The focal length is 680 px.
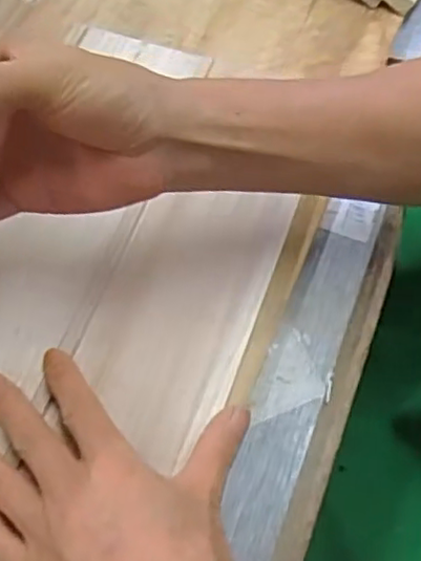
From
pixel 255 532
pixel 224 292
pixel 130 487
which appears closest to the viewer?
pixel 130 487

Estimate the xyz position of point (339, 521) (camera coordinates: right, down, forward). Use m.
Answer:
(0.083, 0.156, 0.453)

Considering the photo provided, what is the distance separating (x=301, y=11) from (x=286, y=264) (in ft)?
0.69

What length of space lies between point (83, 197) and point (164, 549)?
0.518 ft

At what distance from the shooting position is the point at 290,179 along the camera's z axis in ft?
1.10

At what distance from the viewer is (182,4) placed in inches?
19.77

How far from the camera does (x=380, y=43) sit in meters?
0.48

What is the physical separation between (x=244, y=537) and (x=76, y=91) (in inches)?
8.96

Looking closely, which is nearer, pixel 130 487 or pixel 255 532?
pixel 130 487

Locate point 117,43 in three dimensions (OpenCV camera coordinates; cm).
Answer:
(-6.7, -17.0, 47.9)

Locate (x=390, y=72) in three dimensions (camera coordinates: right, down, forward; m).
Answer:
(0.087, -0.102, 0.333)

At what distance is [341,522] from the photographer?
45.1 centimetres

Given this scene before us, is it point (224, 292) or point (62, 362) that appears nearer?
point (62, 362)

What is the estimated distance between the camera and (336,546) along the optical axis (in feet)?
1.45

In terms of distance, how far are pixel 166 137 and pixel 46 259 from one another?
12.9cm

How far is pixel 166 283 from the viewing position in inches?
15.66

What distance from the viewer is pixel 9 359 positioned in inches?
14.43

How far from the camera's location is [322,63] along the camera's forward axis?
47.2cm

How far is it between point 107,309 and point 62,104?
14.6 centimetres

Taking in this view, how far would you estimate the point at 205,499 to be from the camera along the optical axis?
0.31 m

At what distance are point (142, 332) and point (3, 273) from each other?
0.280 ft

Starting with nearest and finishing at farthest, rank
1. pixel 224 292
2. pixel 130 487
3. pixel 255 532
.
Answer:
pixel 130 487 < pixel 255 532 < pixel 224 292
